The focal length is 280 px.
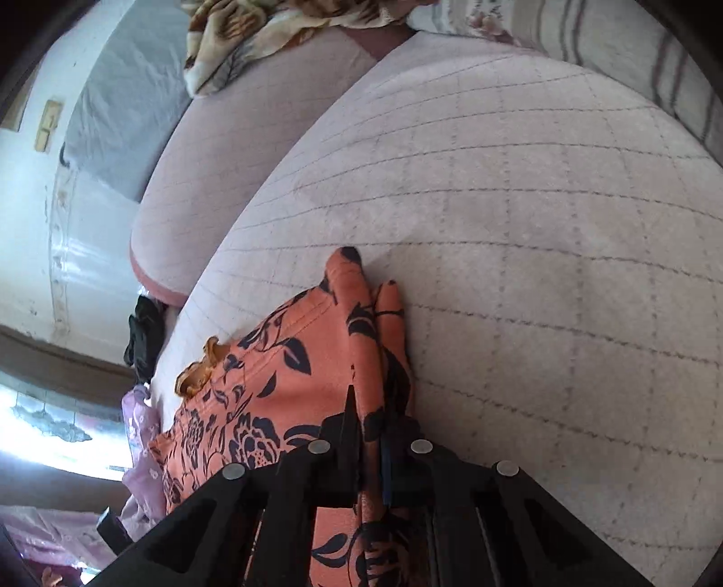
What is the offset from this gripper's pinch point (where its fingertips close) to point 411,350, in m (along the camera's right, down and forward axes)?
(0.020, -0.019, 0.003)

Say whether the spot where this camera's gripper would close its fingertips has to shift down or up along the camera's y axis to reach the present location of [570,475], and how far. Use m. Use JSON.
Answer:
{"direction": "down", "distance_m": 0.023}

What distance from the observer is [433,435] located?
0.11 m

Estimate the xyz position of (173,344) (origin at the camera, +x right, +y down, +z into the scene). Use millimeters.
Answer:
(-442, 66, 521)

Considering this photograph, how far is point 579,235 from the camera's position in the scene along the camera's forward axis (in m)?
0.09

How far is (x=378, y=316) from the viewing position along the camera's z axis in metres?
0.13

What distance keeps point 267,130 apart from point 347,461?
461mm

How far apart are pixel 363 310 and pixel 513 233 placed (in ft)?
0.26

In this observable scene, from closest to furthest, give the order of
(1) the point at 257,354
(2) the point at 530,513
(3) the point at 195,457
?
(2) the point at 530,513 < (1) the point at 257,354 < (3) the point at 195,457

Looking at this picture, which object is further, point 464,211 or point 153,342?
point 153,342

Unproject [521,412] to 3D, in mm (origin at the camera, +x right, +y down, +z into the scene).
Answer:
(60, 38, 91)

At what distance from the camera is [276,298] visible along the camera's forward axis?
23.0 centimetres

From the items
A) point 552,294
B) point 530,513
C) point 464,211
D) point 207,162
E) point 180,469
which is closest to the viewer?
point 530,513

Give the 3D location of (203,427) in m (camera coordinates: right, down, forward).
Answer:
(-0.171, 0.117, 0.237)

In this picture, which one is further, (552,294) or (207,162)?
(207,162)

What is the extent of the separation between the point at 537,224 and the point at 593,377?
0.234 feet

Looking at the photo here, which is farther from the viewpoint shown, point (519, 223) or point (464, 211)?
point (464, 211)

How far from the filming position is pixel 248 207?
38.3 centimetres

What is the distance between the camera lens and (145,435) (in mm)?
445

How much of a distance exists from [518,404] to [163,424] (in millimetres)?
656

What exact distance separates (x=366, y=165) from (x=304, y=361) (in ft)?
0.51

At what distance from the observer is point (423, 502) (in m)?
0.07

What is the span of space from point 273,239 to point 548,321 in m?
0.26

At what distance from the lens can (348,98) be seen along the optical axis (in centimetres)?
28.9

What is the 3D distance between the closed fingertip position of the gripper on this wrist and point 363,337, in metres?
0.03

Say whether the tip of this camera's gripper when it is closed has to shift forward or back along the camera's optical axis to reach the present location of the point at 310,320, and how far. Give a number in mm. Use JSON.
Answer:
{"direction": "forward", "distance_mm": 26}

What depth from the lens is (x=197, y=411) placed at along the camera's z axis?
26.8 cm
